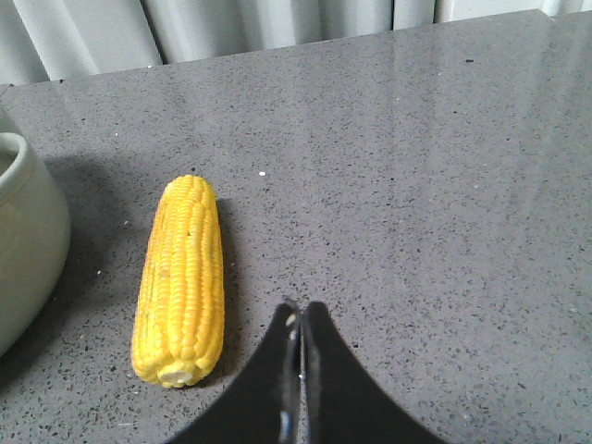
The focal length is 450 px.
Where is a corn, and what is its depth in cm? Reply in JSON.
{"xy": [178, 338], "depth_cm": 24.0}
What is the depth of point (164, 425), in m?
0.252
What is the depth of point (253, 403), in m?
0.072
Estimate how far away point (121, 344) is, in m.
0.293
